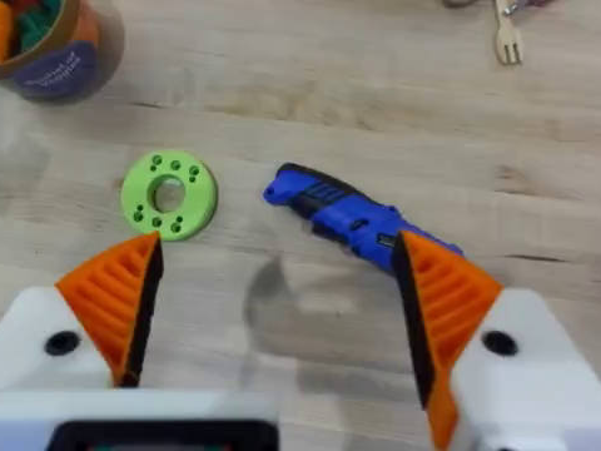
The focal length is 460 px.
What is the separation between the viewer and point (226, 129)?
0.459 m

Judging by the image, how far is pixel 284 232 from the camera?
1.455 ft

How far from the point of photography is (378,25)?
0.473 metres

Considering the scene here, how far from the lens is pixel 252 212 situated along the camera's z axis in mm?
446

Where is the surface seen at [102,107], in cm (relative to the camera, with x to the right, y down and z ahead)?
(-20.7, -12.4, 46.3)

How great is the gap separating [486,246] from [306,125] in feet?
0.676

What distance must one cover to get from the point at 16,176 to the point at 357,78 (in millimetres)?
363

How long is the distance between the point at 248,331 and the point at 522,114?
13.27 inches

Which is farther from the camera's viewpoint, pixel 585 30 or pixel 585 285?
pixel 585 30

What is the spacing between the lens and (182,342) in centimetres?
43.0

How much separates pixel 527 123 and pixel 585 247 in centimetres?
12.7

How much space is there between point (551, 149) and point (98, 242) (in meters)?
0.449

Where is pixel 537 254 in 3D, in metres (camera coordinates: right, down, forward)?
(0.218, 0.027, 0.439)

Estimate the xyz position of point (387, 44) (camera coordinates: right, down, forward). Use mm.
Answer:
(88, -184, 470)

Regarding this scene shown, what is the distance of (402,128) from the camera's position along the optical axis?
457 mm

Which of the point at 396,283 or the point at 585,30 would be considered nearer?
the point at 396,283

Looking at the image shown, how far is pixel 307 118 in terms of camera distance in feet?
1.508

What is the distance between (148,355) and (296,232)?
18.3cm

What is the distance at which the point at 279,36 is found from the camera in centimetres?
47.2

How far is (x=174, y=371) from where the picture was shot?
0.426 m
